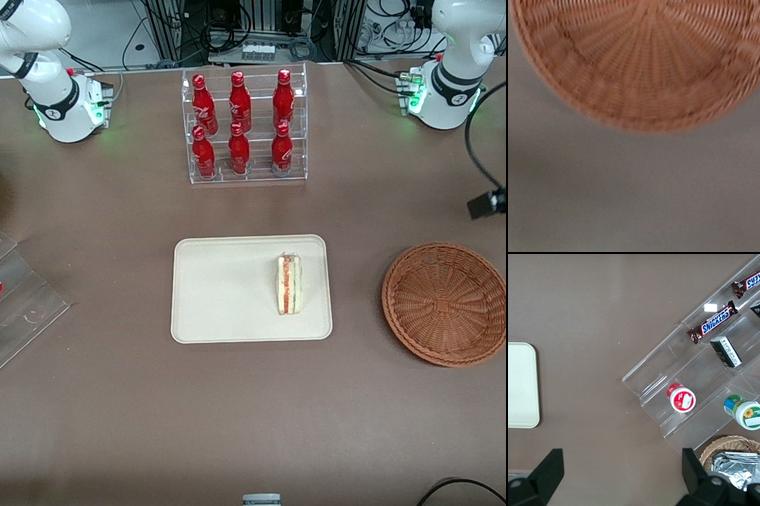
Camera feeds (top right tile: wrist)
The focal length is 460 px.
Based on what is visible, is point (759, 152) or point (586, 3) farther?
point (759, 152)

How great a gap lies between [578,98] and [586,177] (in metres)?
0.136

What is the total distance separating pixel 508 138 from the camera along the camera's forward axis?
0.613m

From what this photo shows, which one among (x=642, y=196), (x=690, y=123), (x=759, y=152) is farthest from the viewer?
(x=642, y=196)

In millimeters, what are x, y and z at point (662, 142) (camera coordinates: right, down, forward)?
(37, 22, 587)

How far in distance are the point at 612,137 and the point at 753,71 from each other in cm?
20.1

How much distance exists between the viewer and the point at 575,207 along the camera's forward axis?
63.9 centimetres

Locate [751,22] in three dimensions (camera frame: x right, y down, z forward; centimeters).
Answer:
(12.8, -11.3, 50.0)

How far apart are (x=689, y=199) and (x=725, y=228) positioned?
67 mm

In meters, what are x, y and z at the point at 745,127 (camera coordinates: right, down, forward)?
(0.138, 0.002, 0.565)

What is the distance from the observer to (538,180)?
631 mm

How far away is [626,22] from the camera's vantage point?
1.723ft

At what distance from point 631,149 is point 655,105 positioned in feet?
0.272

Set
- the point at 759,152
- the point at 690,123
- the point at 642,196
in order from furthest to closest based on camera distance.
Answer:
the point at 642,196 > the point at 759,152 > the point at 690,123

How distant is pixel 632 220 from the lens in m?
0.635

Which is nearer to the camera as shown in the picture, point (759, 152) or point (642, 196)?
point (759, 152)

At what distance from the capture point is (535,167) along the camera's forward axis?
2.045 ft

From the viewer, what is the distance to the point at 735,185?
595 mm

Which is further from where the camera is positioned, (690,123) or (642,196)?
(642,196)

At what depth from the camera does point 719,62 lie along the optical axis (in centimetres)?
52.5

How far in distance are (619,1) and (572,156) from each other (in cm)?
21.2

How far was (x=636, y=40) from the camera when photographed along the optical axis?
531 millimetres

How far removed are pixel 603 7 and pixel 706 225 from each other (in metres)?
0.317
